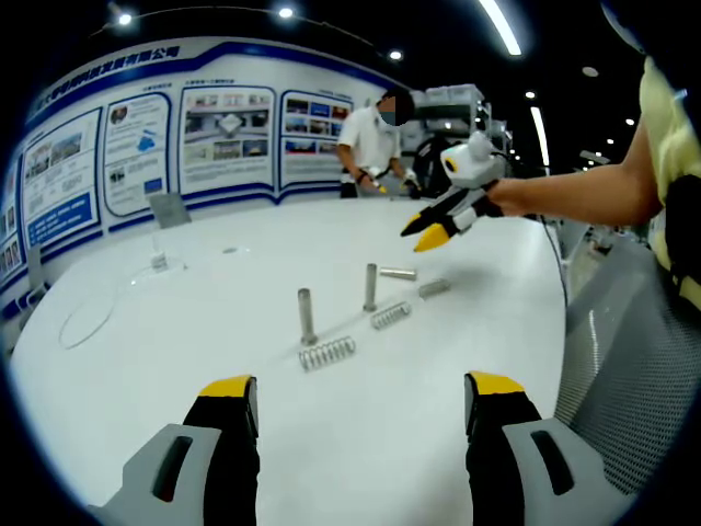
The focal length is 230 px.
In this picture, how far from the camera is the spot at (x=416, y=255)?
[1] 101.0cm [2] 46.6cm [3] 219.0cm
2
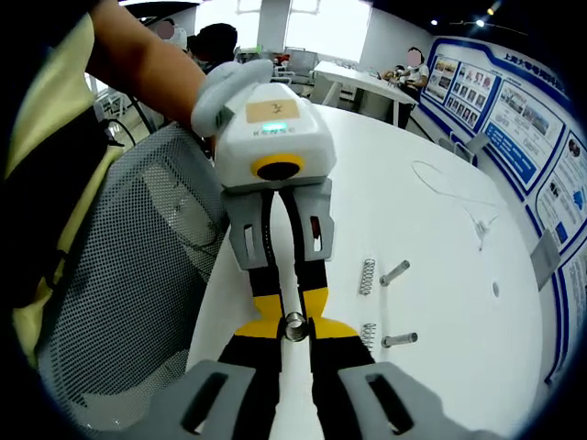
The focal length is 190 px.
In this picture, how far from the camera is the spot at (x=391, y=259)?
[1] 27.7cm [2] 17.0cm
1
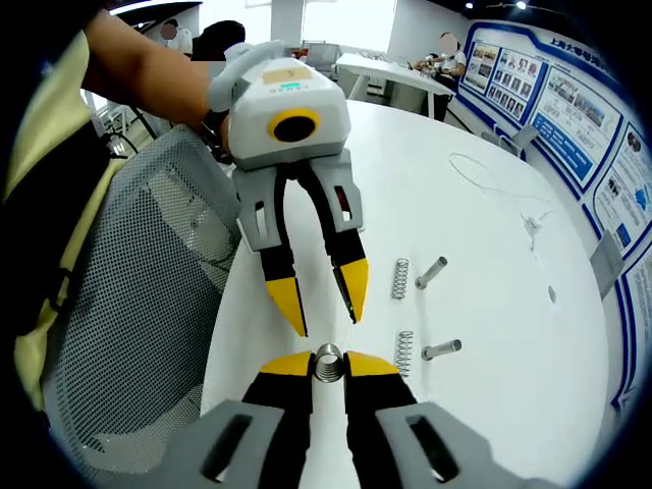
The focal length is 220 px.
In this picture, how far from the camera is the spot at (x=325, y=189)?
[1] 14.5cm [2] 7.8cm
1
